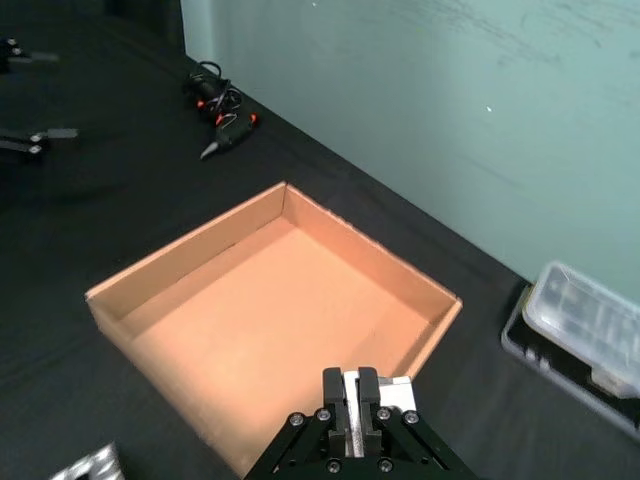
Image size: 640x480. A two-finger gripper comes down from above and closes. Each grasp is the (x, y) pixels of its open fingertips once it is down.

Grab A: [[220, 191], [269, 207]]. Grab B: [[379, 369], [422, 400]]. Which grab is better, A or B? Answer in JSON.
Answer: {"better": "B", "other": "finger_hits_object"}

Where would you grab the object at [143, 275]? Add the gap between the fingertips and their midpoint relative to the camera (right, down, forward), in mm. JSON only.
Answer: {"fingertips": [[110, 395], [188, 353]], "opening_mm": 54, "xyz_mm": [-115, 91, 269]}

